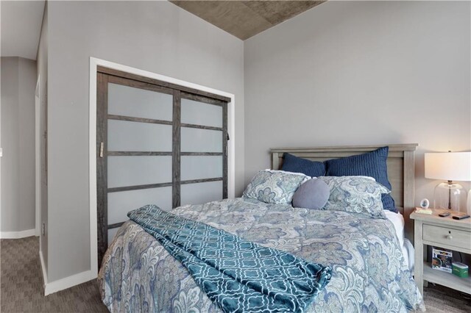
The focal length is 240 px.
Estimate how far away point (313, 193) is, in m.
2.096
